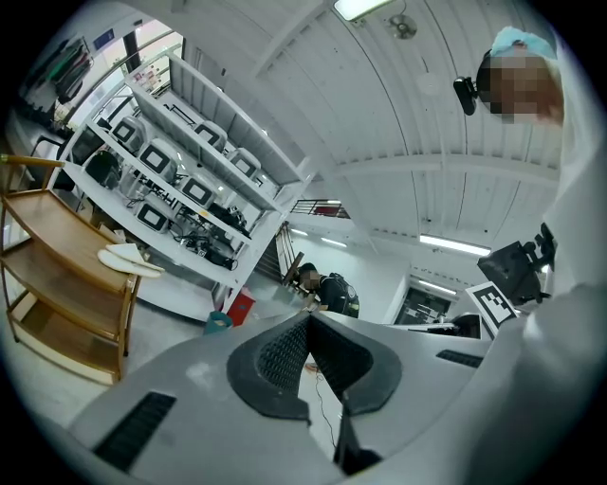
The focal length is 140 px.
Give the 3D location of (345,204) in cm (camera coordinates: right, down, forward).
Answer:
(77.6, -78.6, 279.7)

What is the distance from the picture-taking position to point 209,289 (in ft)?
5.178

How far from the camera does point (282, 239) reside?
5.874m

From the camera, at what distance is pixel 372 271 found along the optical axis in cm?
422.6

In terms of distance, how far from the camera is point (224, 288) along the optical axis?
5.085 ft

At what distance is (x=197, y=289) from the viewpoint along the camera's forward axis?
1407 millimetres

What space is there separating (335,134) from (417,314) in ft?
21.752

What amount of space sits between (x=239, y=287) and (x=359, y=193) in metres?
2.682

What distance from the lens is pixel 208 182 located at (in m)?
1.062

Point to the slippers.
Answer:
[127,264]

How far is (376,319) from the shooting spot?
344.5cm

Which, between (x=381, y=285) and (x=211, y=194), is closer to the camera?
(x=211, y=194)

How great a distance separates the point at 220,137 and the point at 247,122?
0.871 ft

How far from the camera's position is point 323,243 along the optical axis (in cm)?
586.8

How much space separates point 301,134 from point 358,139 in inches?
33.90

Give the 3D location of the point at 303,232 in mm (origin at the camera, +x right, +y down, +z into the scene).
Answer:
(-193, -487, 6657)

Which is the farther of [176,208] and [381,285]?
[381,285]

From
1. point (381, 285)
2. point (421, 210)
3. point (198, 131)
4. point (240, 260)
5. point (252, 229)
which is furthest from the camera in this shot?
point (381, 285)
